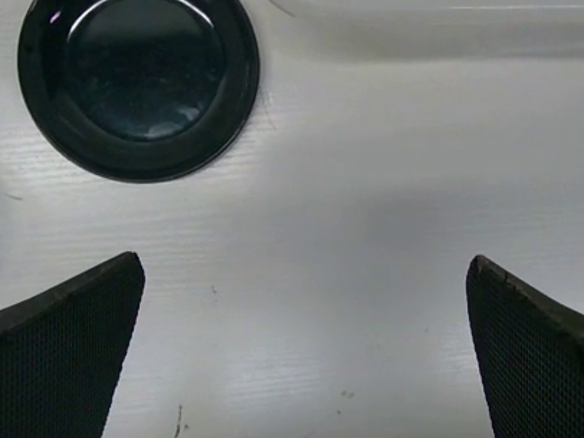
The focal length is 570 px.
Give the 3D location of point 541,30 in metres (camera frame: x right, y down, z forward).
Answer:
(0.176, -0.133, 0.383)

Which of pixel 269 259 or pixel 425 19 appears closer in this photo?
pixel 425 19

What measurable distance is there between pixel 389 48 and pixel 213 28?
118mm

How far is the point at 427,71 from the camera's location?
1.257 feet

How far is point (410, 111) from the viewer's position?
1.267 ft

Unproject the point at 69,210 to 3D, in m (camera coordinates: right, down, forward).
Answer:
(-0.148, -0.006, 0.385)

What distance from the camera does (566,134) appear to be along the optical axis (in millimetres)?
392

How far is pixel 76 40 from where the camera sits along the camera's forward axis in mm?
366

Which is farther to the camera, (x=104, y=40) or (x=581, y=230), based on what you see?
(x=581, y=230)

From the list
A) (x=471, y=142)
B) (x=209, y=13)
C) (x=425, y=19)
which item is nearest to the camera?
(x=425, y=19)

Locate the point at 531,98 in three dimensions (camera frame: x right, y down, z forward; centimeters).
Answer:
(17.0, -8.6, 38.8)

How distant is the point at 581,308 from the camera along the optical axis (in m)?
0.41

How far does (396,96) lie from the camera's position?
1.262 ft

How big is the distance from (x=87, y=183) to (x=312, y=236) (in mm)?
155

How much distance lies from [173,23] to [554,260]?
1.028 ft

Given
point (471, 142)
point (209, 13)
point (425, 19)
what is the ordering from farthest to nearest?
point (471, 142) > point (209, 13) > point (425, 19)

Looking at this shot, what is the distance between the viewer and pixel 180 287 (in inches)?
15.52

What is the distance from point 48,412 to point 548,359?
0.09 meters

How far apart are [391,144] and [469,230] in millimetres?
84

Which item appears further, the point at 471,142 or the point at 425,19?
the point at 471,142

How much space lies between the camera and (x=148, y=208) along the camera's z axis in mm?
387

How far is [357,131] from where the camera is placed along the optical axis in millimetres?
386

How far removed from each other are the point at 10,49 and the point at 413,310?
0.32 m
